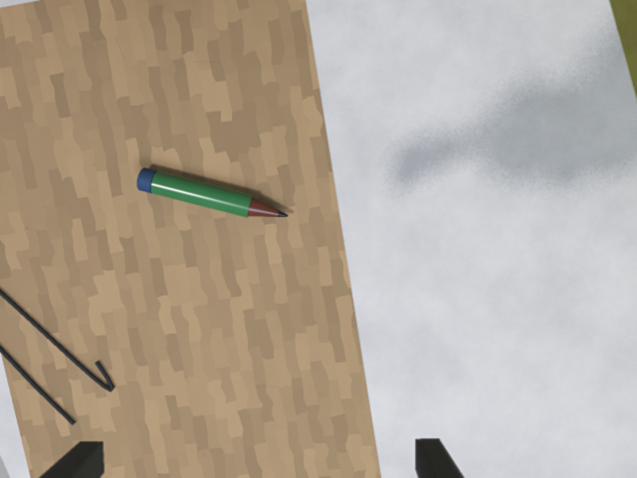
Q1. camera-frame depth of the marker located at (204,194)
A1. Roughly 0.416 m from the viewpoint.

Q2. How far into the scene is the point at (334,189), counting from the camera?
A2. 0.431 m or so.

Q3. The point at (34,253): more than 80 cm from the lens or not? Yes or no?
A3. No.

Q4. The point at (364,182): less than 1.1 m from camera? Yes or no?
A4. Yes.

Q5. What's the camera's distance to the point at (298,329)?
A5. Approximately 0.445 m.

